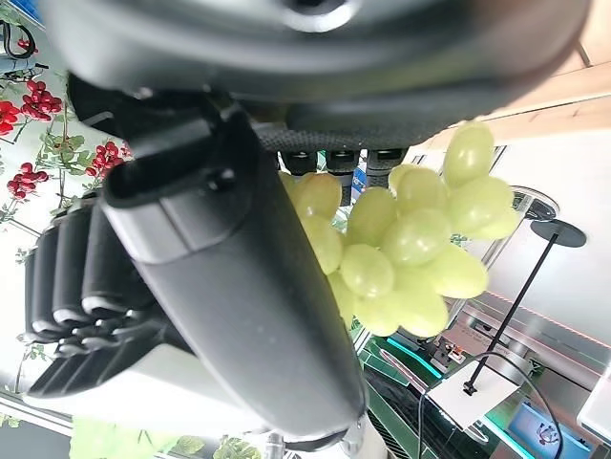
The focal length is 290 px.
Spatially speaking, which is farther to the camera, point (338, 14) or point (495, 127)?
point (495, 127)

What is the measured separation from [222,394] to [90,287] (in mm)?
70

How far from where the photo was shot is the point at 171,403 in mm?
128

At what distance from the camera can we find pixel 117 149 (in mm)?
1035

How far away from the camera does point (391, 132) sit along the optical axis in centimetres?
7.3

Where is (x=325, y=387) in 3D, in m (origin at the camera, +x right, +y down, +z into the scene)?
(0.006, 0.040, 0.078)

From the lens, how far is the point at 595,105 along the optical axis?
35.4 centimetres

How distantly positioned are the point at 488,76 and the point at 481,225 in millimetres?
70

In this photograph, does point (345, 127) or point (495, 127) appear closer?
point (345, 127)

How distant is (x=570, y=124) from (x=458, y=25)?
47.9 cm

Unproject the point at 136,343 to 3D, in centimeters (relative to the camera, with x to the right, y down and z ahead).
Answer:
(-6.2, 3.9, 10.9)

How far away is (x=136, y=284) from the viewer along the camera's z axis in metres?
0.111

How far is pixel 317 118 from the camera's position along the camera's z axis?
6.2cm

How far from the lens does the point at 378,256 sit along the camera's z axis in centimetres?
11.2

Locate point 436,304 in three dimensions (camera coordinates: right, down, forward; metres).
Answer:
(0.054, 0.026, 0.115)

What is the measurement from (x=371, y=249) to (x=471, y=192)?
0.042 meters

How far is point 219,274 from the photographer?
0.193 ft

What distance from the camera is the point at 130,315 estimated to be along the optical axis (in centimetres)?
11.0

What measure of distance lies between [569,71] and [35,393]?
0.654m

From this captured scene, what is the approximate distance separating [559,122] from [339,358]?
49.1 centimetres

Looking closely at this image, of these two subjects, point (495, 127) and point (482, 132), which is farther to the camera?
point (495, 127)

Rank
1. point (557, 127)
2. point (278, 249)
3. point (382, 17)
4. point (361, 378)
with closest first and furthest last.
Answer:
1. point (382, 17)
2. point (278, 249)
3. point (361, 378)
4. point (557, 127)

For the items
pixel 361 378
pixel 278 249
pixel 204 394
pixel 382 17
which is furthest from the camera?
pixel 204 394
